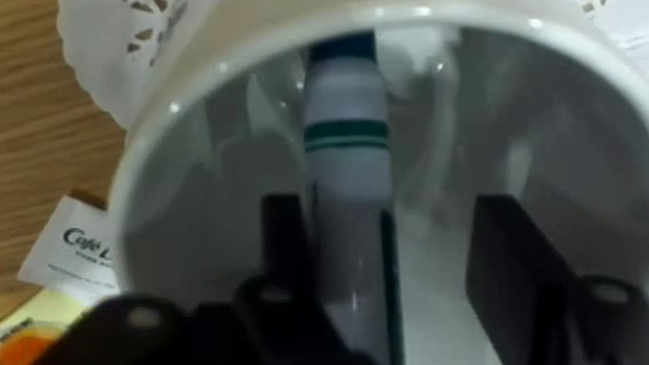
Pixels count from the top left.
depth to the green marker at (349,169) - 17.0 cm
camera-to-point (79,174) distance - 25.0 cm
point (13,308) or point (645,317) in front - point (645,317)
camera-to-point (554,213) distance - 18.2 cm
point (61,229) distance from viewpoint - 26.1 cm
